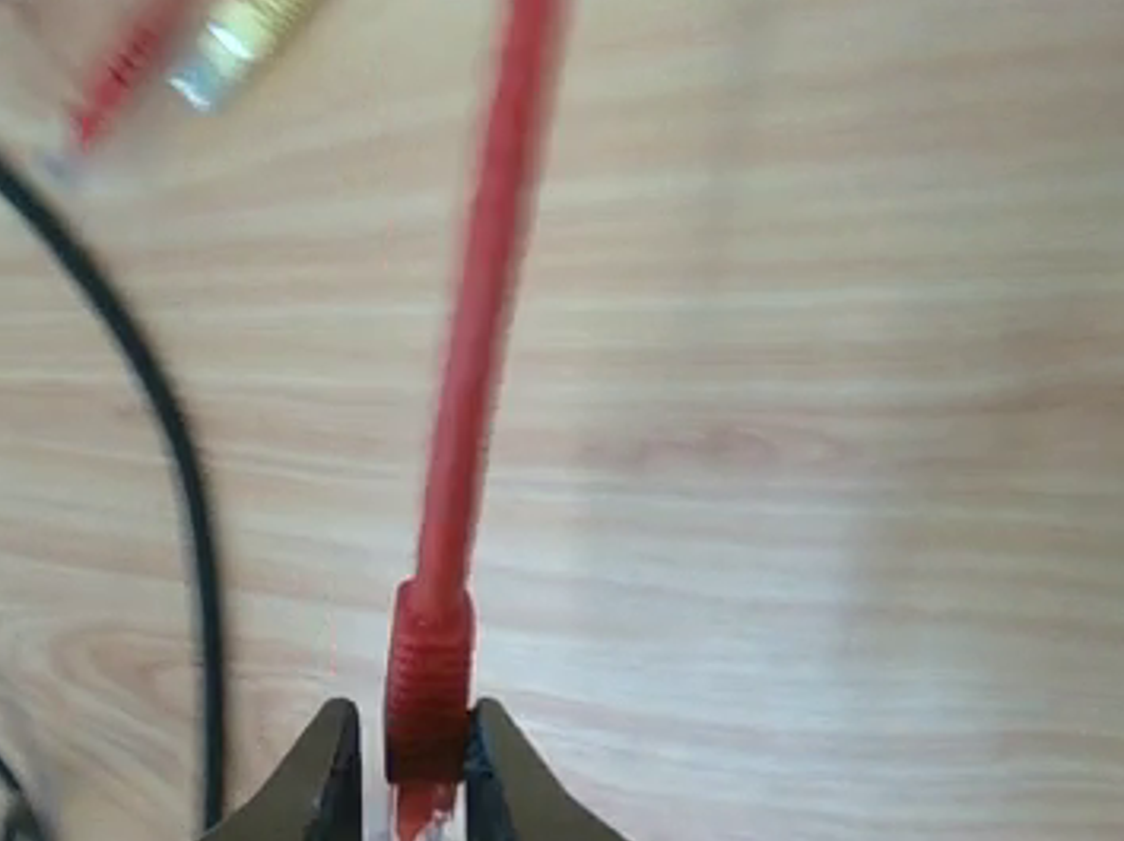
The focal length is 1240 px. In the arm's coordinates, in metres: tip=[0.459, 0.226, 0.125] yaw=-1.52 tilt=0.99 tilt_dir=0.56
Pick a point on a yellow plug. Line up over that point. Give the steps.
Yellow plug: at (258, 17)
Spot straight below the gripper: (736, 657)
Offset right in the picture ≈ -0.110 m
Offset up in the picture ≈ 0.140 m
Picture right, in the arm's axes = (cos(yaw), sin(yaw)) = (cos(-1.52), sin(-1.52)) = (0.051, -0.999)
Picture up, in the arm's axes = (-sin(yaw), cos(yaw)) = (0.999, 0.051)
Move = offset right × picture right + offset up × picture up = -0.110 × (0.051, -0.999) + 0.140 × (0.999, 0.051) = (0.134, 0.117) m
Goal = tip + move = (0.459, 0.226) + (0.134, 0.117) = (0.593, 0.343) m
Distance to move = √(0.134² + 0.117²) = 0.178 m
Lined up before moving (within 0.02 m)? 0.178 ≥ 0.02, so no
